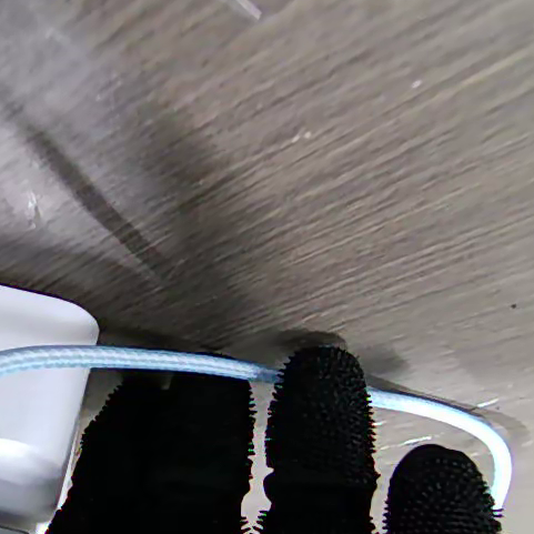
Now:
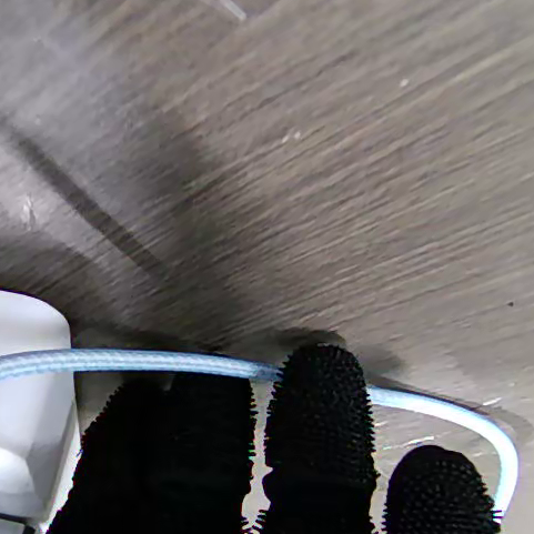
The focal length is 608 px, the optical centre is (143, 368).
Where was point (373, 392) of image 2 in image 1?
[372, 393]
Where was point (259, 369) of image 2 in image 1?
[260, 370]
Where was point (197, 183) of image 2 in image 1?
[204, 182]
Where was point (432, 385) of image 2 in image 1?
[430, 387]
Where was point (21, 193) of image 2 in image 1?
[27, 190]
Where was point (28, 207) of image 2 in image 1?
[33, 203]
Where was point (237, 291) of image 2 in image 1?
[240, 290]
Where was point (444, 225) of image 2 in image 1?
[450, 227]
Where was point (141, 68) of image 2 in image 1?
[152, 65]
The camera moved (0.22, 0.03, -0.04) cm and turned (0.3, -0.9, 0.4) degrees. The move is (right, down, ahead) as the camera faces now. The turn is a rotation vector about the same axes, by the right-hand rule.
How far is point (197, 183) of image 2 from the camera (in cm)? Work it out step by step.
Match in image 1: (204, 182)
Lens distortion: small
Without the rotation = (204, 182) rotated by (-0.3, 0.9, -0.4) degrees = (212, 185)
Disparity in x = 212 - 197 = 15 px
Pixels from centre = 212 - 143 = 69 px
Depth = (focal length × move right - pixels from centre × move ahead) / disparity = (608 × 0.22 - 69 × (-0.04)) / 15 = (133.76 - (-2.76)) / 15 = 136.52 / 15 = 9.1 cm
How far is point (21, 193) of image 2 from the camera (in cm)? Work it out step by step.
Match in image 1: (27, 190)
Lens distortion: small
Without the rotation = (27, 190) rotated by (-0.3, 0.9, -0.4) degrees = (36, 195)
Disparity in x = 36 - 21 = 15 px
Pixels from centre = 36 - 143 = -107 px
Depth = (focal length × move right - pixels from centre × move ahead) / disparity = (608 × 0.22 - (-107) × (-0.04)) / 15 = (133.76 - 4.28) / 15 = 129.48 / 15 = 8.6 cm
